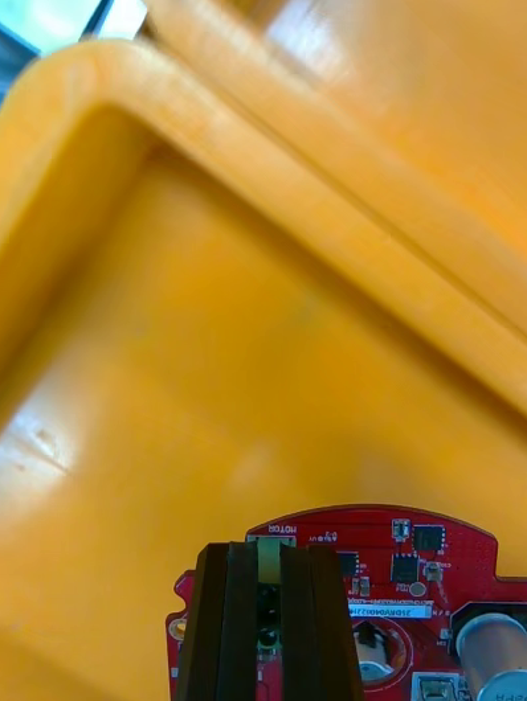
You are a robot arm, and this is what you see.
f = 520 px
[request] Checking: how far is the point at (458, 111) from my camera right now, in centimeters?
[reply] 17.1 cm
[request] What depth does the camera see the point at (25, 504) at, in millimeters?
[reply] 226 mm
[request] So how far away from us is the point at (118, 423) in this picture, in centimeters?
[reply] 21.3 cm
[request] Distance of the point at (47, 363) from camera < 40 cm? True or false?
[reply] true
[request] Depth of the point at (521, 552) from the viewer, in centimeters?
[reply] 22.7 cm
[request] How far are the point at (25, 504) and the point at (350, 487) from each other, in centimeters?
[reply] 13.7 cm
